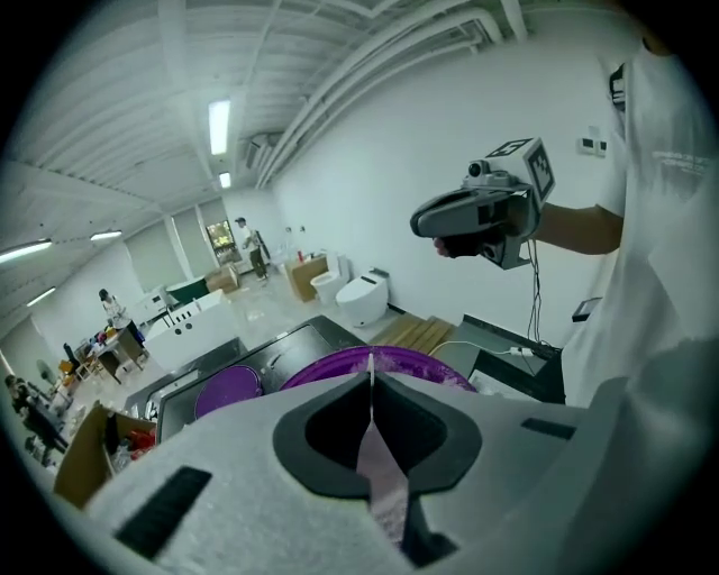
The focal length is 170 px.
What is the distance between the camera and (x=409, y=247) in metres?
1.70

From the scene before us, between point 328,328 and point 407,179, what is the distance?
154.7 cm

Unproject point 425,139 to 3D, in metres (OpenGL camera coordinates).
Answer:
(0.493, 1.222, -1.095)

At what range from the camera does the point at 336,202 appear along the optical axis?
2.31 metres

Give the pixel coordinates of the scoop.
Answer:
[375, 476]

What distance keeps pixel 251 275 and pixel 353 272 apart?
371.2cm

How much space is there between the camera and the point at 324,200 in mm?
2513

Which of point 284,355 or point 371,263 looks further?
point 371,263

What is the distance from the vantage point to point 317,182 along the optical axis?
8.089 feet

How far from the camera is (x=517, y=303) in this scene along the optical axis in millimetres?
1072

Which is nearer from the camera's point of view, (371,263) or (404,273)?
(404,273)

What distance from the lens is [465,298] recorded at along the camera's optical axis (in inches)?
55.98

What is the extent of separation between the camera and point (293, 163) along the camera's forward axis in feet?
9.17

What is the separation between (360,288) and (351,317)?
36.9 cm

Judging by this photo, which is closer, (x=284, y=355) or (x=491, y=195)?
(x=491, y=195)

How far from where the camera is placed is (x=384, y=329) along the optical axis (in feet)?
6.12

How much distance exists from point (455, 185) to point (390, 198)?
0.69m

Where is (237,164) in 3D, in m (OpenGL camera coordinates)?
(-2.575, 2.494, -2.497)
